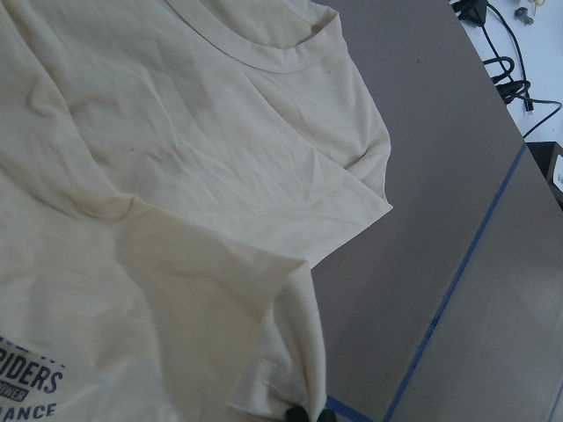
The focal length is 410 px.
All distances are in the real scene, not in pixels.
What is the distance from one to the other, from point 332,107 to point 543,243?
0.435m

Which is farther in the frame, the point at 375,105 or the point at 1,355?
the point at 375,105

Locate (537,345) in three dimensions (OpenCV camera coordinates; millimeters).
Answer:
(388, 201, 617)

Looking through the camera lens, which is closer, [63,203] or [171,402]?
[171,402]

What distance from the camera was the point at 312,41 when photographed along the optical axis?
0.324 meters

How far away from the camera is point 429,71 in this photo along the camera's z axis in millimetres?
415

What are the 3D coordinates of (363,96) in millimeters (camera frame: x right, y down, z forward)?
(72, -103, 360)

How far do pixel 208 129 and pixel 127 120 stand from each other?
2.16 inches

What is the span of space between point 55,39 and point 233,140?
12.3 centimetres

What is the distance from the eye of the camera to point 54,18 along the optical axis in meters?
0.229

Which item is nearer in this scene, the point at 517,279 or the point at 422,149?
the point at 422,149

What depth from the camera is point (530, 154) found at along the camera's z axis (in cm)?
54.3

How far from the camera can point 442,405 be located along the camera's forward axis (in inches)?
19.37

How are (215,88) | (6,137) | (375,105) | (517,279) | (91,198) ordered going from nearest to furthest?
(6,137)
(91,198)
(215,88)
(375,105)
(517,279)

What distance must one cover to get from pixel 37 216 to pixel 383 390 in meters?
0.363

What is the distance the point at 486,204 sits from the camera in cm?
49.9

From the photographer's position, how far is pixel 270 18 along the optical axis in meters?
0.307

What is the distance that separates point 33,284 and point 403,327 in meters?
0.347

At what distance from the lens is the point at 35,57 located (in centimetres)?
22.5

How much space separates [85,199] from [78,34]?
0.096 metres

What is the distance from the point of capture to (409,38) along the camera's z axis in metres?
0.394

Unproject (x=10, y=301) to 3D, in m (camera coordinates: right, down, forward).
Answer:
(-0.152, 0.049, 0.229)

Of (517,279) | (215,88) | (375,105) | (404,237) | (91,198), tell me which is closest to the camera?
(91,198)
